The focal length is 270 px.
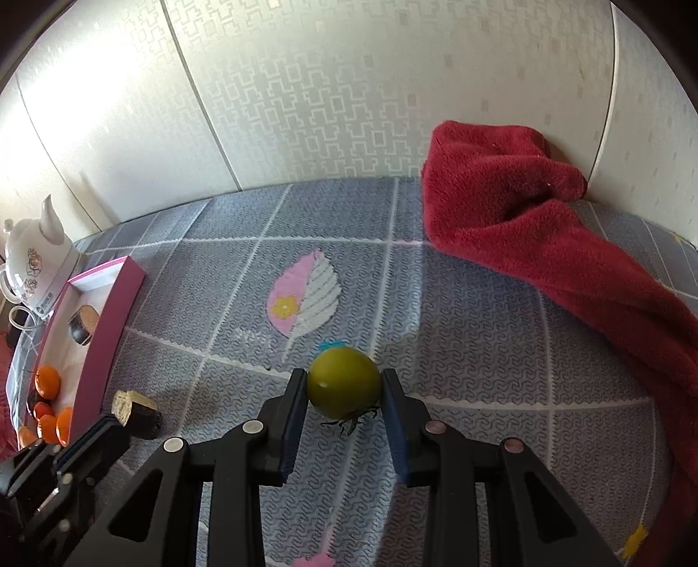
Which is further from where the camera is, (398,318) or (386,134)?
(386,134)

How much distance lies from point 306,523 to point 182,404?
4.09 inches

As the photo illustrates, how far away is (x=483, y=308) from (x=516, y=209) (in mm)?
63

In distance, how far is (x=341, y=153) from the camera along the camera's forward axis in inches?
8.78

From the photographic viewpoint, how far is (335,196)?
22.2 cm

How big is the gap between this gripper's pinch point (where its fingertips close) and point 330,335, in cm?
3.0

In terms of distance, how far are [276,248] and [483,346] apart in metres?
0.158

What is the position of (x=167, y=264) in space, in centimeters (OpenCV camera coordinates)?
(-17.1, -3.9, 21.8)

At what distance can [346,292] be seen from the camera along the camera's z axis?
0.541 ft

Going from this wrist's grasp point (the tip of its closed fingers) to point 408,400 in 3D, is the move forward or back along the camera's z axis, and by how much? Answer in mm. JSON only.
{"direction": "back", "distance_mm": 36}

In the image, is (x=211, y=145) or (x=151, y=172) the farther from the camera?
(x=151, y=172)

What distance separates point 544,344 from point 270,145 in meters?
0.278

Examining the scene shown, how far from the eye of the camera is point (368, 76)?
154mm

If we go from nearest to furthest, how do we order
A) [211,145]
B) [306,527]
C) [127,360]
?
[306,527], [127,360], [211,145]

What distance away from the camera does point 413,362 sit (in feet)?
0.430

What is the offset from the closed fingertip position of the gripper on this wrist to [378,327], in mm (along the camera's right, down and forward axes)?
(18, -24, 19)

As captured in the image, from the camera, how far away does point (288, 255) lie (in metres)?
0.191

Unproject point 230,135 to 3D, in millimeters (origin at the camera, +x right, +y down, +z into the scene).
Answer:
(-115, -171, 215)

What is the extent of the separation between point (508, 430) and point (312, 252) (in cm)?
16.7

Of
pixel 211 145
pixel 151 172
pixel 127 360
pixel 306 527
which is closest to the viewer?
pixel 306 527

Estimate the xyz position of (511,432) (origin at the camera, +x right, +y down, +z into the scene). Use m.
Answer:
(0.082, 0.063, 0.102)

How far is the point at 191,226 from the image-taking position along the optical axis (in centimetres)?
24.3

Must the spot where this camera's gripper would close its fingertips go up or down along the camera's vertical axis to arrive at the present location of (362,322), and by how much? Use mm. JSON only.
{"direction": "up", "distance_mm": 26}

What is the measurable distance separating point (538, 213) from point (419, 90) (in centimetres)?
13.6

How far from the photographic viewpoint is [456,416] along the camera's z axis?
114mm

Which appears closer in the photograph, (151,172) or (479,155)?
(479,155)

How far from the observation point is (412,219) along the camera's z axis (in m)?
0.190
